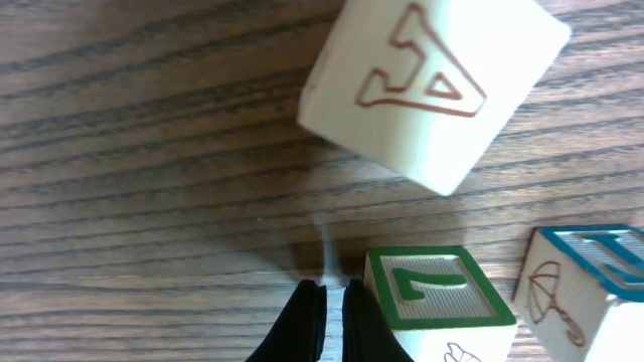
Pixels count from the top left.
How far from the camera would you say the spot at pixel (536, 268) is? Report lengths in m. about 0.094 metres
distance from camera to the spot at pixel (621, 200)? Report lengths in m. about 0.093 metres
So how far away from us is the spot at pixel (253, 239) in this picture? Report lengths in m. about 0.094 metres
